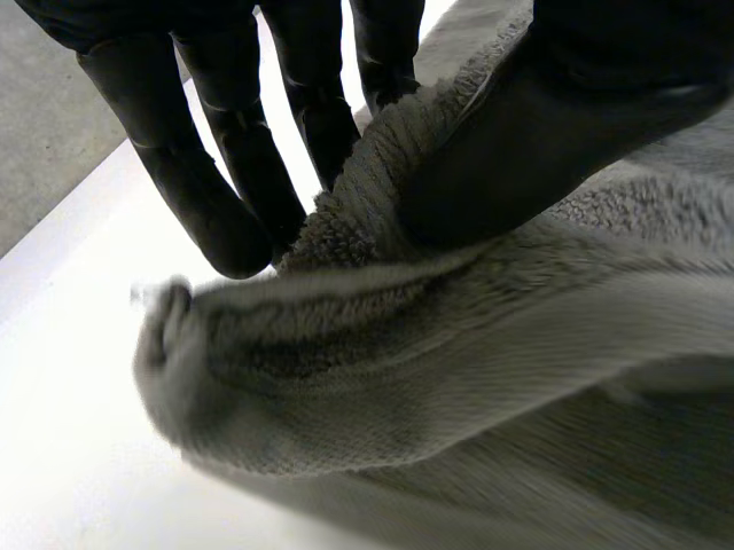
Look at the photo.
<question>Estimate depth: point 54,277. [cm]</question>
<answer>~43.8 centimeters</answer>
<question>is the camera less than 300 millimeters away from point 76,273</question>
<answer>no</answer>
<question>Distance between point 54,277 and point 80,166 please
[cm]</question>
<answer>~18.4 centimeters</answer>
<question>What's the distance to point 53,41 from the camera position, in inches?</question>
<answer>~19.9 inches</answer>
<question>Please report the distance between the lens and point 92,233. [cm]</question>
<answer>~46.3 centimeters</answer>
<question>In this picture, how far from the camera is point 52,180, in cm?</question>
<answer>~53.3 centimeters</answer>
